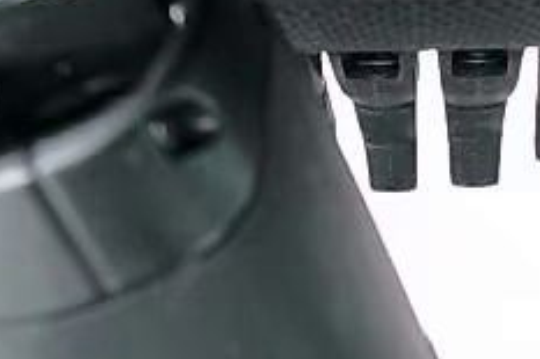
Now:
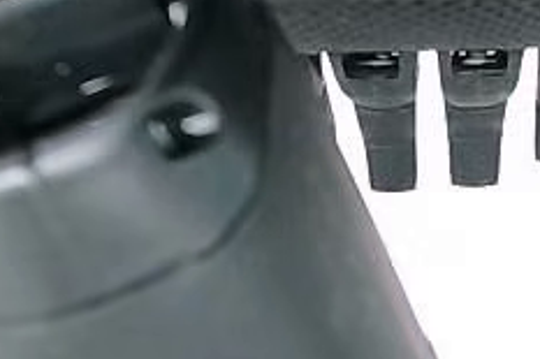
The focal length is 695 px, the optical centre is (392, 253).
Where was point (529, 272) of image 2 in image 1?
out of view
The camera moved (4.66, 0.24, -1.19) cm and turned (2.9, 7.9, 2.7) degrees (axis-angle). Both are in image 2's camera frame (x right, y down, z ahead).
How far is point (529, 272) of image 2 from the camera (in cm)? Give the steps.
Same point in image 1: out of view, so can't triangulate
Depth ~ 54.1 cm
